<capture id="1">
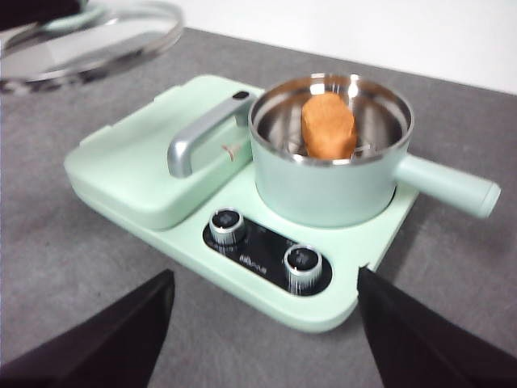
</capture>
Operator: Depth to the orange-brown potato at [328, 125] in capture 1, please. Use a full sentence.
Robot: The z-distance from the camera to the orange-brown potato at [328, 125] in capture 1 is 0.35 m.
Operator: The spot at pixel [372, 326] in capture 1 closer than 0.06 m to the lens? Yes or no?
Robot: no
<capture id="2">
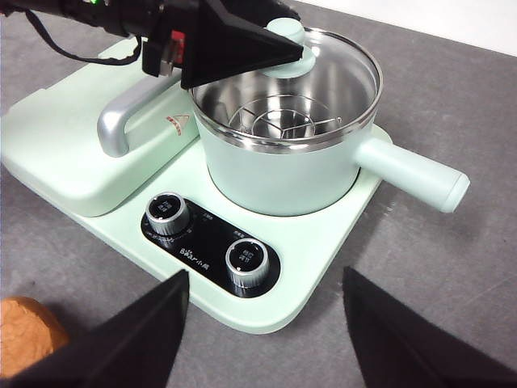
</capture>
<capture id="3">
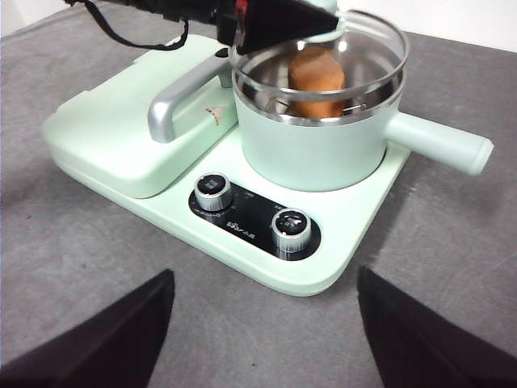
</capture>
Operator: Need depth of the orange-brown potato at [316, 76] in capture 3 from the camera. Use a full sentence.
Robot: The orange-brown potato at [316, 76] in capture 3 has a depth from the camera of 0.33 m.
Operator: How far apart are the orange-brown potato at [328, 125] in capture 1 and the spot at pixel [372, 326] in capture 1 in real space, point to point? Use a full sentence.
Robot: distance from the orange-brown potato at [328, 125] in capture 1 to the spot at pixel [372, 326] in capture 1 is roughly 0.27 m
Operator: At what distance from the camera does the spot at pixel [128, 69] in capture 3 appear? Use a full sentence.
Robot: Seen from the camera, the spot at pixel [128, 69] in capture 3 lies at a depth of 0.47 m.
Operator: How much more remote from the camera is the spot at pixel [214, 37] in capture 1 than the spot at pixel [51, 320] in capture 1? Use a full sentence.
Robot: From the viewpoint, the spot at pixel [214, 37] in capture 1 is farther than the spot at pixel [51, 320] in capture 1 by approximately 0.53 m.
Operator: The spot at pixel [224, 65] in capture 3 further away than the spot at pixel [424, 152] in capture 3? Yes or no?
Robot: yes
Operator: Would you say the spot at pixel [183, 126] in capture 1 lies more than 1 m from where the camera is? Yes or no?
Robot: no
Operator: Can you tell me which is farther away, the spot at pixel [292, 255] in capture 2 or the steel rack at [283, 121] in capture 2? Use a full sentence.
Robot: When the spot at pixel [292, 255] in capture 2 and the steel rack at [283, 121] in capture 2 are compared by camera distance, the farther is the steel rack at [283, 121] in capture 2.
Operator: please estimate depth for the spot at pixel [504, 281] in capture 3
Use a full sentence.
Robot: The camera is separated from the spot at pixel [504, 281] in capture 3 by 0.34 m.
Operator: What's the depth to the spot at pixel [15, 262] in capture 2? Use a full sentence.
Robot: The image puts the spot at pixel [15, 262] in capture 2 at a depth of 0.37 m.
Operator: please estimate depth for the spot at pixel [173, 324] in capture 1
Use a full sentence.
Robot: The camera sees the spot at pixel [173, 324] in capture 1 at a depth of 0.35 m.
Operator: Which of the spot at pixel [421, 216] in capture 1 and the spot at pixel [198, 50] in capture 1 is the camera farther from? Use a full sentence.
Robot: Of the spot at pixel [421, 216] in capture 1 and the spot at pixel [198, 50] in capture 1, the one with the larger depth is the spot at pixel [198, 50] in capture 1.
